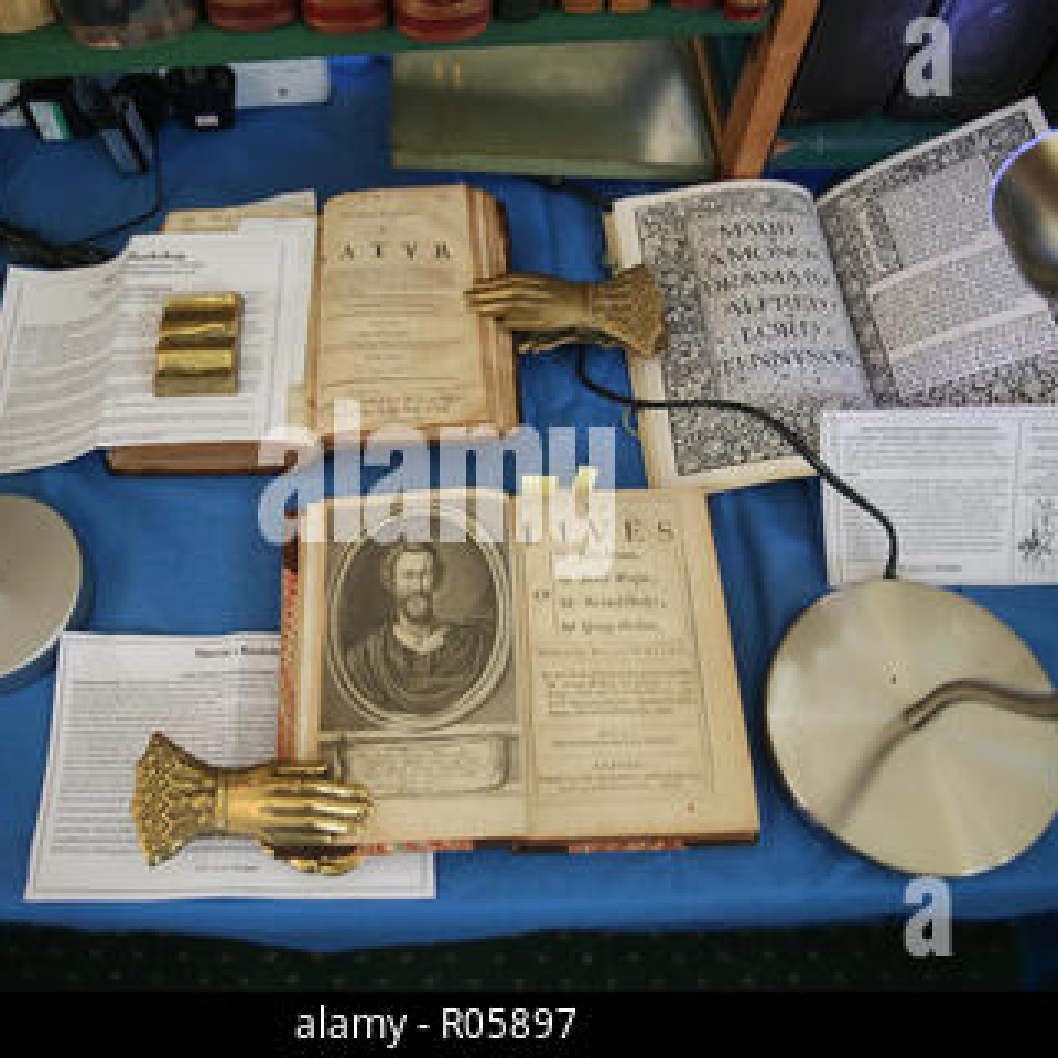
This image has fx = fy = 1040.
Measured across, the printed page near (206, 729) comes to 21.5 cm.
